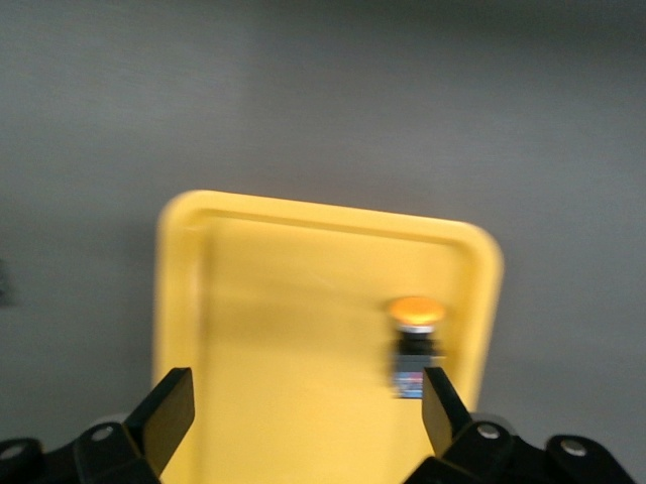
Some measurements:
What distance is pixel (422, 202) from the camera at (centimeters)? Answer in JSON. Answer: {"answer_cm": 32.1}
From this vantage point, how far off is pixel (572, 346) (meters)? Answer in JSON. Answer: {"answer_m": 0.332}
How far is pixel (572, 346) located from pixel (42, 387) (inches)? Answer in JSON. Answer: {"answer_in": 19.7}
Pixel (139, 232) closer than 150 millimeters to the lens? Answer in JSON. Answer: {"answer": false}
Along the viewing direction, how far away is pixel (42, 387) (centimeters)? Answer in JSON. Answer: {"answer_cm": 38.7}
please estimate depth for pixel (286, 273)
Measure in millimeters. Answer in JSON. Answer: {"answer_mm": 340}
